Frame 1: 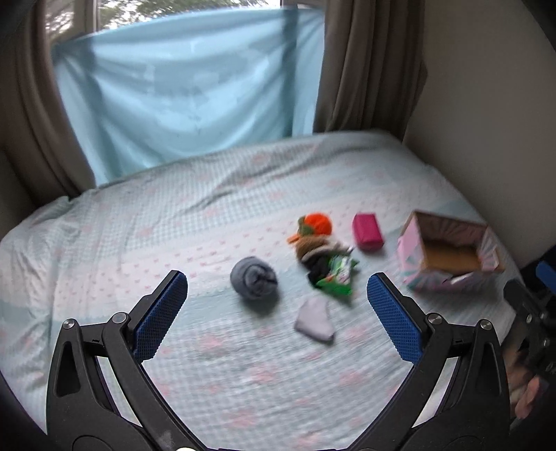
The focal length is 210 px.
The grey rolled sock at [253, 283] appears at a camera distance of 381 millimeters.
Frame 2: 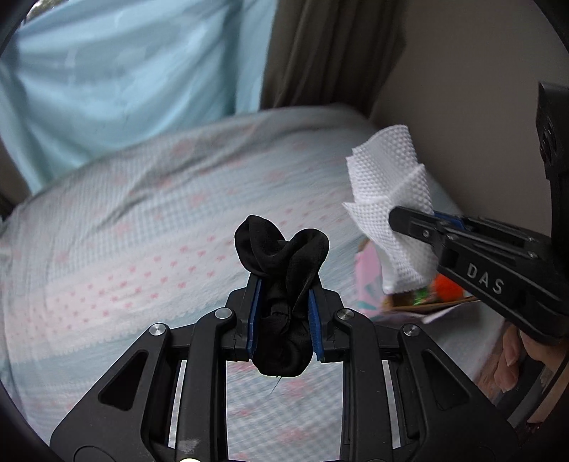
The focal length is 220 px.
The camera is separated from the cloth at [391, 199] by 148 millimeters.
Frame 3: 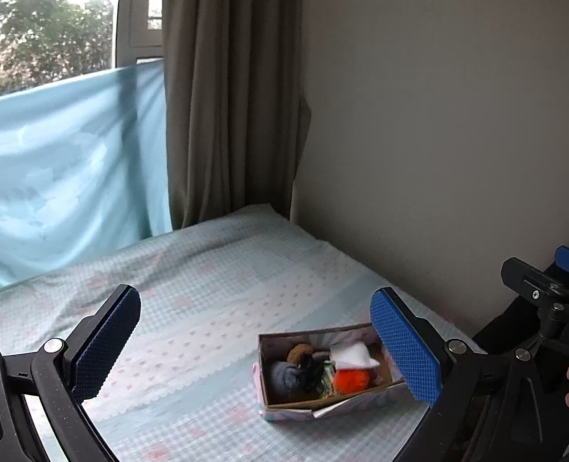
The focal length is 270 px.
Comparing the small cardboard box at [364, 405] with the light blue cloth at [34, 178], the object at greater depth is the light blue cloth.
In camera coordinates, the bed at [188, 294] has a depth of 745 millimeters.
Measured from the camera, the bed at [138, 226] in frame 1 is 541 millimeters away.
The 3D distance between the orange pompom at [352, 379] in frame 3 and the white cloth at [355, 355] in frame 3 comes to 69 millimeters.
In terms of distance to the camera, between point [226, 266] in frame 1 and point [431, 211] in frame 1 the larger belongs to point [431, 211] in frame 1.
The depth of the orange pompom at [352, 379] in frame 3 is 479 millimeters.
